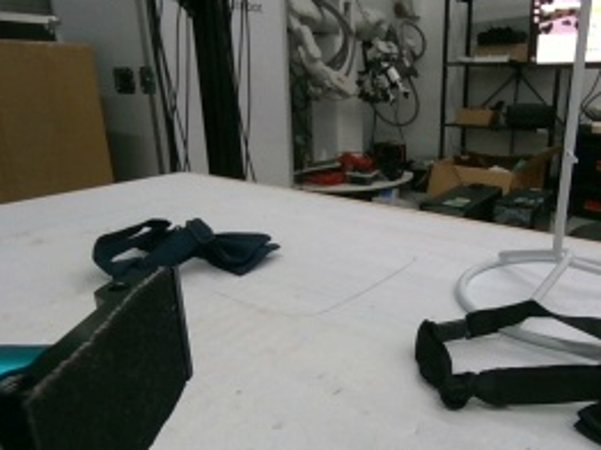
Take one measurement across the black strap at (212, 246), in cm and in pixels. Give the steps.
Physical span ≈ 12.7 cm
Opposite edges: (95, 248), (276, 245)
Apparent span = √((276 - 95)² + (248 - 245)²) = 181 px
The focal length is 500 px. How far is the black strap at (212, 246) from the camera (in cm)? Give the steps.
Depth = focal length × physical span / apparent span = 500 × 12.7 / 181 = 35.1 cm
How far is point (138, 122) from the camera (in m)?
2.191
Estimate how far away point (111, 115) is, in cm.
227.2
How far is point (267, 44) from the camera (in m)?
2.421
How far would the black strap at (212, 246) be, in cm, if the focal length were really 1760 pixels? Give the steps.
Depth = focal length × physical span / apparent span = 1760 × 12.7 / 181 = 123.5 cm
